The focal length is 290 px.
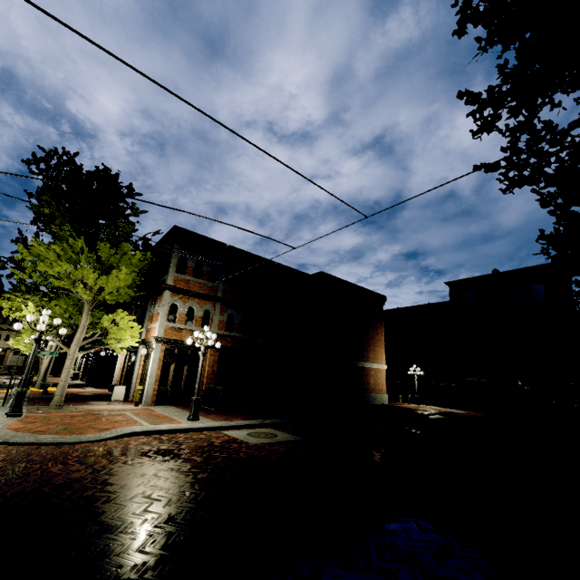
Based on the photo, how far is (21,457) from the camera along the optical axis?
20.7 ft

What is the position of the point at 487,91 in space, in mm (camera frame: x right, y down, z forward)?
(2984, -3012, 4391)

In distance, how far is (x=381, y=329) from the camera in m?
28.9

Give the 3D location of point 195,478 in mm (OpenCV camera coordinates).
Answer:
(-1846, 3683, 5652)

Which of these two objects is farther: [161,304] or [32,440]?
[161,304]

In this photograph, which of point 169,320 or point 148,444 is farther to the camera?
point 169,320

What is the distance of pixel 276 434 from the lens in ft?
33.8

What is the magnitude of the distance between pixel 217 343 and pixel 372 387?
18.6 m

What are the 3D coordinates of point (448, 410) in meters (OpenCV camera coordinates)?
(13.97, 10.61, 25.62)

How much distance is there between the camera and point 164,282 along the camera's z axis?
16.9m

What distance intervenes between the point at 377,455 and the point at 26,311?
14122 millimetres

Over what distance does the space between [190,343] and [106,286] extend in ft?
16.3

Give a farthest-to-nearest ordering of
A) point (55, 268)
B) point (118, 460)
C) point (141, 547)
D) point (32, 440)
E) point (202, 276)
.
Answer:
point (202, 276) → point (55, 268) → point (32, 440) → point (118, 460) → point (141, 547)

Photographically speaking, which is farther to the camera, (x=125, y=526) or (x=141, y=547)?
(x=125, y=526)

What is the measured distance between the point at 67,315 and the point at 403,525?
583 inches

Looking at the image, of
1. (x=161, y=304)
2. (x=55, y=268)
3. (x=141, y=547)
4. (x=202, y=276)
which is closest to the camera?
(x=141, y=547)

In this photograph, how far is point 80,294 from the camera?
40.2 feet

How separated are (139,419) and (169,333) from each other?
18.0 feet

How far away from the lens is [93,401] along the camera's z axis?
1453 centimetres

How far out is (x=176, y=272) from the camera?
16.6m

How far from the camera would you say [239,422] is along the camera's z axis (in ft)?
37.6

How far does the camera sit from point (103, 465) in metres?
6.09

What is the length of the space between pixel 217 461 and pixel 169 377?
9.85 metres
